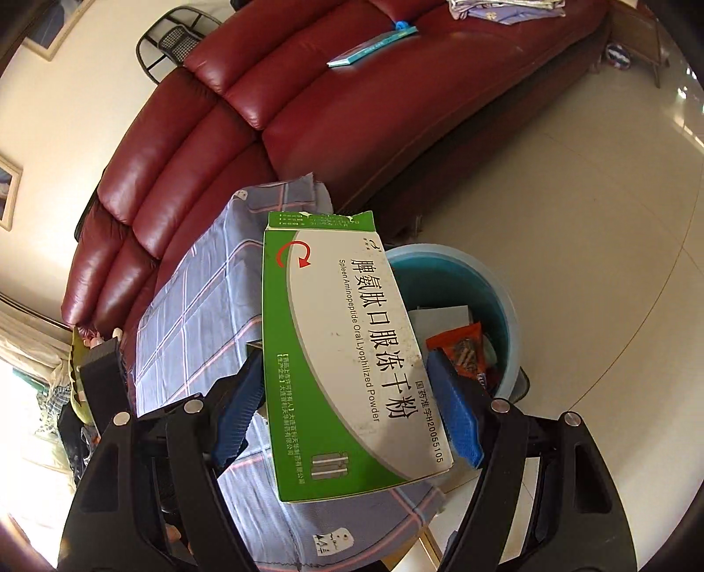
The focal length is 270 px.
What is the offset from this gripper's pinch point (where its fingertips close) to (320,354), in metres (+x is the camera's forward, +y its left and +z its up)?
(-0.019, 0.013, 0.007)

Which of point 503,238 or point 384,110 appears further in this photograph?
point 503,238

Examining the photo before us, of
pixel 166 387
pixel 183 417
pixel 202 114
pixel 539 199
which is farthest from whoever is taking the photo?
pixel 202 114

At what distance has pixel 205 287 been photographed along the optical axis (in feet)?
1.479

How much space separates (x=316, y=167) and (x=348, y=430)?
1.711 ft

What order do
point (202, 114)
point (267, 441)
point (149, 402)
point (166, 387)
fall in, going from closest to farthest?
point (267, 441) → point (166, 387) → point (149, 402) → point (202, 114)

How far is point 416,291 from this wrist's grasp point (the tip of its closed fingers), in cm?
26.2

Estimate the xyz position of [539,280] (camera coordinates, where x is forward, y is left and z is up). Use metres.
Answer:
(0.561, -0.482, 0.008)

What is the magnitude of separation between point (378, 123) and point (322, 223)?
447 mm

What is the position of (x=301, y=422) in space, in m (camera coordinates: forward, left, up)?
(0.092, 0.018, -0.052)

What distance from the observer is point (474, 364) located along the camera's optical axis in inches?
12.36

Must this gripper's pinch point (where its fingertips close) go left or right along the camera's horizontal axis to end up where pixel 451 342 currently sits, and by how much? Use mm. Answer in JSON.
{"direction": "right", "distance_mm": 137}

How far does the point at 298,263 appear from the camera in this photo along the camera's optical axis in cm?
13.6

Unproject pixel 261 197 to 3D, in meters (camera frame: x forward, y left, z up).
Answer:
(0.543, 0.187, 0.187)

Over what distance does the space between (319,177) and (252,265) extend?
237 millimetres

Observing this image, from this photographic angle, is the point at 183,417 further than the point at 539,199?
No

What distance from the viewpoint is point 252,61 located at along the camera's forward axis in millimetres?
702

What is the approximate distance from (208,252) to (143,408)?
0.453 metres

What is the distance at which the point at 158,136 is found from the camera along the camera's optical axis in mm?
751

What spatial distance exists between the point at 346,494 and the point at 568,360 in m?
0.650

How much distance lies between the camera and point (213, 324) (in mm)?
387

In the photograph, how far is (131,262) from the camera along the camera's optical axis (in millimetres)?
960

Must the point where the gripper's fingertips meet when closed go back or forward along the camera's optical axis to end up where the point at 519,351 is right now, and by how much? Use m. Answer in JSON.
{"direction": "forward", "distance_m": 0.073}

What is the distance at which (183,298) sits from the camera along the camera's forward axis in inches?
19.77

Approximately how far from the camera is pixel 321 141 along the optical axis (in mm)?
541

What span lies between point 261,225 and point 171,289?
31.2 cm

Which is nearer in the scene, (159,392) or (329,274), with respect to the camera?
(329,274)
